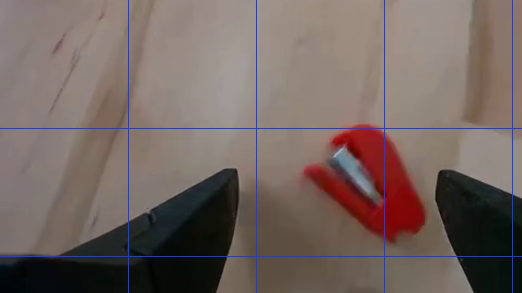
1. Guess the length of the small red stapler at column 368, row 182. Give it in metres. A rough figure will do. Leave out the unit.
0.04
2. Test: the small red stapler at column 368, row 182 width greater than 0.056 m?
No
